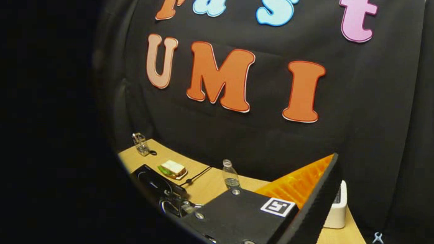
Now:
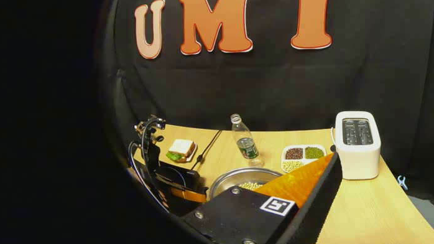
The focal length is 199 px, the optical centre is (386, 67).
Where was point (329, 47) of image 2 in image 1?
[316, 122]
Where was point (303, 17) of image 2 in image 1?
[295, 94]
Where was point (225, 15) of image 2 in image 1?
[229, 77]
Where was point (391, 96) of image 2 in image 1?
[369, 169]
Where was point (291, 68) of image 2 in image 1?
[281, 134]
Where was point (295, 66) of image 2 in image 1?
[285, 133]
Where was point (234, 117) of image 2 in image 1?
[226, 161]
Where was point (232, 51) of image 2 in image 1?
[231, 109]
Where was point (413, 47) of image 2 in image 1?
[392, 128]
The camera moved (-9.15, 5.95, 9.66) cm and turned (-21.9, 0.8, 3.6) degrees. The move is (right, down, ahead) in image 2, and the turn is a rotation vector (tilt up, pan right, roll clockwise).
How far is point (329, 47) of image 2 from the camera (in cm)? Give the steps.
Match in image 1: (316, 122)
Lens distortion: too large to triangulate
Estimated depth ≈ 75.8 cm
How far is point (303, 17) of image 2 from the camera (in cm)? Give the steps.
Match in image 1: (295, 94)
Lens distortion: too large to triangulate
Estimated depth ≈ 66.2 cm
